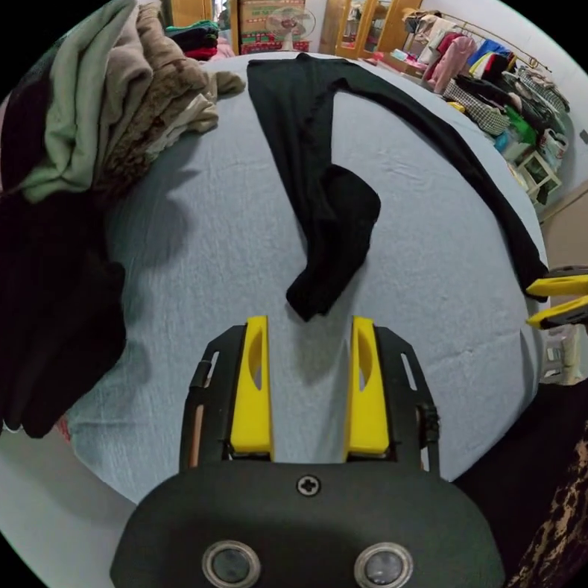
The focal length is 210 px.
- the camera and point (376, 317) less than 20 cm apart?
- no
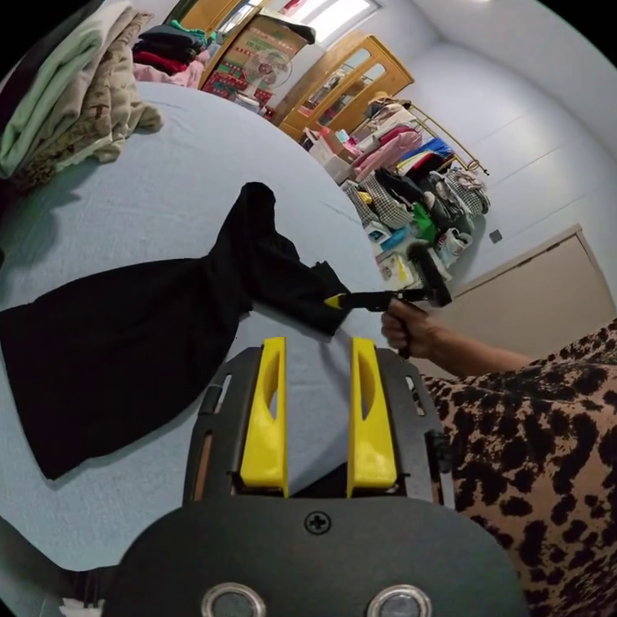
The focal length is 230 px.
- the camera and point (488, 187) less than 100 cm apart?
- no
